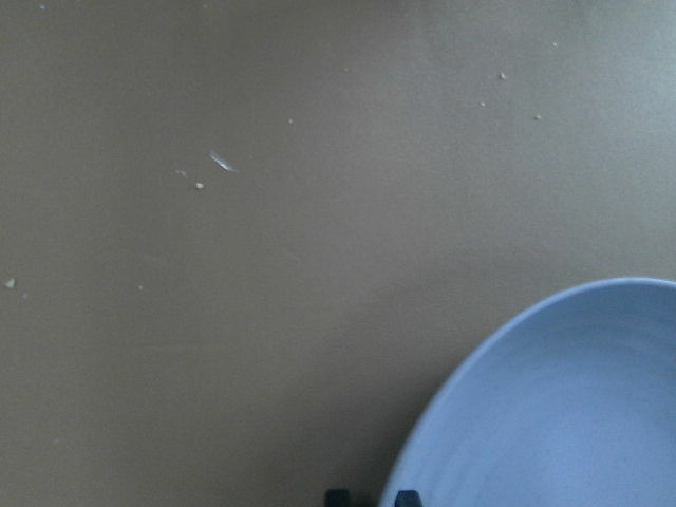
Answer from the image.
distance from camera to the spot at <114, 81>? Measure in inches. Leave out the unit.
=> 6
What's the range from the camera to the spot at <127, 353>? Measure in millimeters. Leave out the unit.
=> 144
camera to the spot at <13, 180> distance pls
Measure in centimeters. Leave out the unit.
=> 14
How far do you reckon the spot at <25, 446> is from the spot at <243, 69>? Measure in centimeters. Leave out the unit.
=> 13
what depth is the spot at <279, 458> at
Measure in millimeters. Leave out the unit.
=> 152
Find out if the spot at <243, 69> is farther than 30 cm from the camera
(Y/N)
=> N
